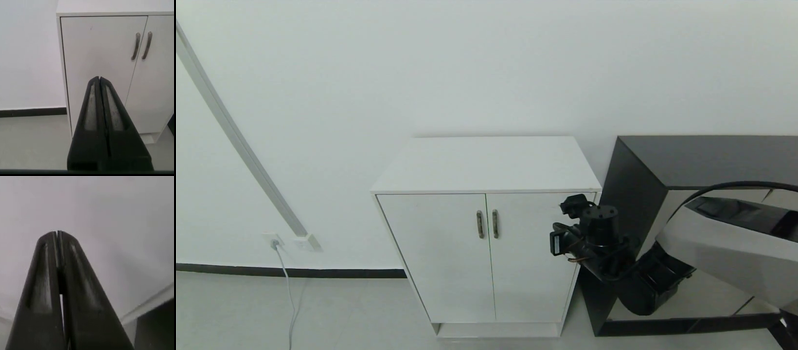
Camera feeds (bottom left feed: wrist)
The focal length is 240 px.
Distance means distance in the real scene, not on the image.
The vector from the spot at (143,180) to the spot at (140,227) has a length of 58 mm.
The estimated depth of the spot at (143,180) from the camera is 196 mm.
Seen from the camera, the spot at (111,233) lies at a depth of 260 mm.
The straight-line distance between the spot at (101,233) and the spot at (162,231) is 57 mm.
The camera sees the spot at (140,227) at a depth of 245 mm.
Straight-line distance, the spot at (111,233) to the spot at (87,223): 28 mm.
